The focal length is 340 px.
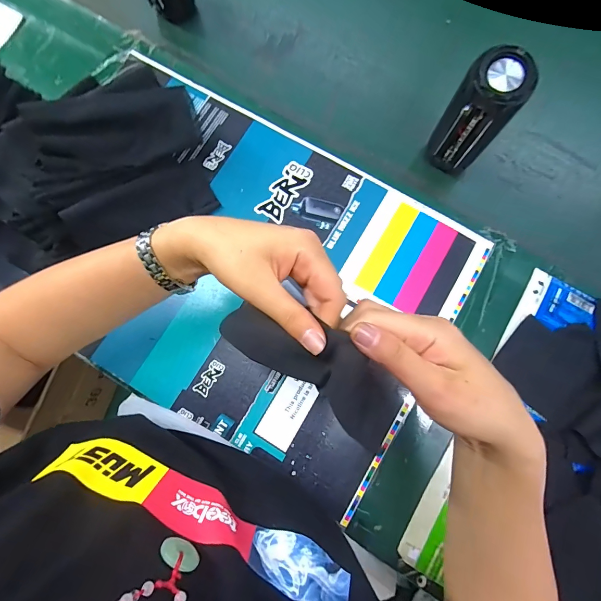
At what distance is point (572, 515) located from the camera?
35.7 cm

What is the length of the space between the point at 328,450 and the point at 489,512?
172mm

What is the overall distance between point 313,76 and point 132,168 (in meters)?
0.275

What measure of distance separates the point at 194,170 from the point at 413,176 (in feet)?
0.947

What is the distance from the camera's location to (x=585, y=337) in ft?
1.310

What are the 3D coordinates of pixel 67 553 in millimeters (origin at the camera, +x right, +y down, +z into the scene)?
(-112, 122, 166)

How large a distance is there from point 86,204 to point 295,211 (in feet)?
0.774

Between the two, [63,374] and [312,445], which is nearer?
[312,445]

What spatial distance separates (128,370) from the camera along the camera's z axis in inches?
15.86

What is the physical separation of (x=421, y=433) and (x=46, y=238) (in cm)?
47.7

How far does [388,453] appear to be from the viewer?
38.8cm

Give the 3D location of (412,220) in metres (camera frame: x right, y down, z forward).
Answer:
(0.141, -0.101, 0.432)

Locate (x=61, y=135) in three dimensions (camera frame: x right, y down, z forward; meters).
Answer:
(-0.249, -0.172, 0.358)

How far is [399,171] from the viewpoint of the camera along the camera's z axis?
18.18 inches

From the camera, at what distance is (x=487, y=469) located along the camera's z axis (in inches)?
9.40

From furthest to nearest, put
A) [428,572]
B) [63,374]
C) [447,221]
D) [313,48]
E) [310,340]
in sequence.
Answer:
[63,374] → [313,48] → [447,221] → [428,572] → [310,340]

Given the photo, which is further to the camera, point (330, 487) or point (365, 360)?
point (330, 487)

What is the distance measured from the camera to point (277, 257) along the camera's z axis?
230 millimetres

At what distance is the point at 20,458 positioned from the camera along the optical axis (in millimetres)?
209

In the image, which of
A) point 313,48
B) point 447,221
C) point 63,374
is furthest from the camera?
point 63,374

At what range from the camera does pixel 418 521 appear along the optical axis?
372 mm

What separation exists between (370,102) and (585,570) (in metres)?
0.591

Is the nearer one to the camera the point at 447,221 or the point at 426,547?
the point at 426,547
